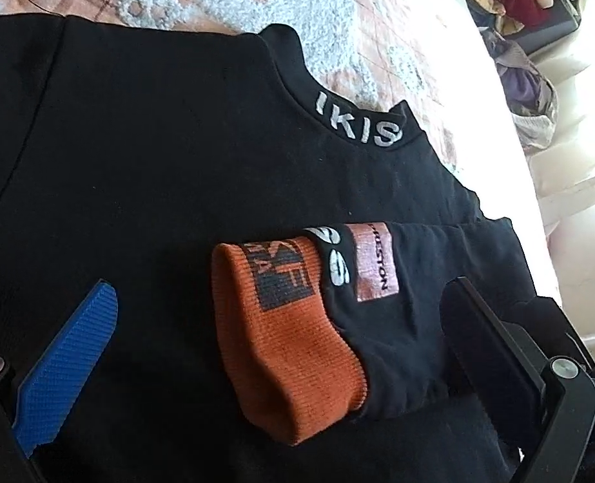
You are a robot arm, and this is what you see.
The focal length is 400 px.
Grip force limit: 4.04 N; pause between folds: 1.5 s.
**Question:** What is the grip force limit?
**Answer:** 4.04 N

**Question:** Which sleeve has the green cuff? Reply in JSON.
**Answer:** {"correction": "No green cuff is visible; the cuff in view is orange and is on the sleeve folded across the front of the garment."}

**Question:** Under 6.4 centimeters from the camera, the surface at 204,175?
**Answer:** No.

**Question:** Estimate the camera's range to the black sweatshirt @ 83,164.
**Answer:** 12.5 centimeters.

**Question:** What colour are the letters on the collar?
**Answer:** The letters on the collar are white or silvery grey.

**Question:** The orange cuff @ 302,344 to the black sweatshirt @ 83,164, how far?
**Answer:** 10.9 centimeters.

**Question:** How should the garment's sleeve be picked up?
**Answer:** Pinch the fabric gently and lift it slowly so the knit doesn't stretch or snag.

**Question:** Is the surface at 66,380 set back farther from the camera than the orange cuff @ 302,344?
**Answer:** No.

